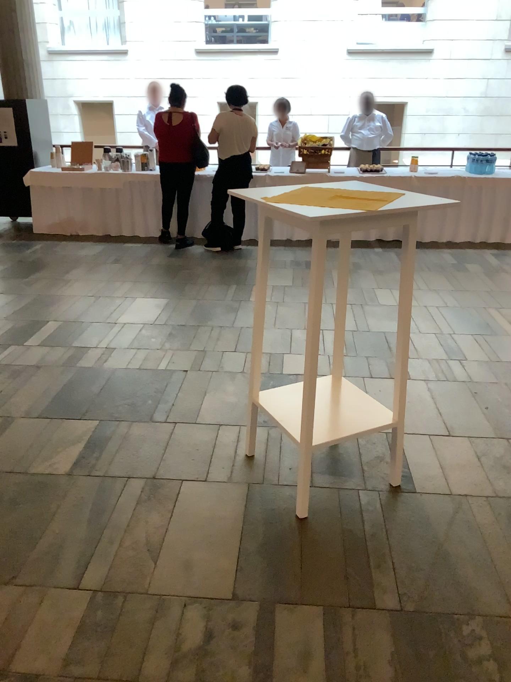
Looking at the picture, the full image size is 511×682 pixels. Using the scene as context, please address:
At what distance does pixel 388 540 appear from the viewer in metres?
2.09

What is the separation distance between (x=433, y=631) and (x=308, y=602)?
15.2 inches

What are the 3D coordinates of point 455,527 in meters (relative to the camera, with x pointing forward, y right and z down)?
(2.15, 0.76, 0.72)

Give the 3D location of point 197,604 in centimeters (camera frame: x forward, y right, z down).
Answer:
(181, -19, 85)

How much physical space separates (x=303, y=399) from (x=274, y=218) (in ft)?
2.13

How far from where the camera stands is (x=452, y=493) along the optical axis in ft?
7.69

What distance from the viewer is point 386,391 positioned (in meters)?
3.33

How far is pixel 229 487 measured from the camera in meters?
2.38

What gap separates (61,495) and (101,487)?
16 cm

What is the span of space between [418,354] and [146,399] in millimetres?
1726

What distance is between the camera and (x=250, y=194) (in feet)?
6.93

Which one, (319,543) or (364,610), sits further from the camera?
(319,543)

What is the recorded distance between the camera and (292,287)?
15.7 ft

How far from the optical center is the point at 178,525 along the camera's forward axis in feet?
7.11

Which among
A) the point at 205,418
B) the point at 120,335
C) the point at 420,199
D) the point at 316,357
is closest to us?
the point at 420,199

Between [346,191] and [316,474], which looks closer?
[346,191]

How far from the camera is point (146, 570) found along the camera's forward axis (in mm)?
1947

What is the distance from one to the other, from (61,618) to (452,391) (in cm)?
226

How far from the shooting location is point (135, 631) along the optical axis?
1721 mm

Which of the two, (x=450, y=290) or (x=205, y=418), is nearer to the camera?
(x=205, y=418)

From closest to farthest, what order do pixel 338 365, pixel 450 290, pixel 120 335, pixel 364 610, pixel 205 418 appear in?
pixel 364 610 < pixel 338 365 < pixel 205 418 < pixel 120 335 < pixel 450 290

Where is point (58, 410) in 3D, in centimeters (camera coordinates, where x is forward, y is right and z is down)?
(295, -103, 37)

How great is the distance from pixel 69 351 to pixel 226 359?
1027 millimetres
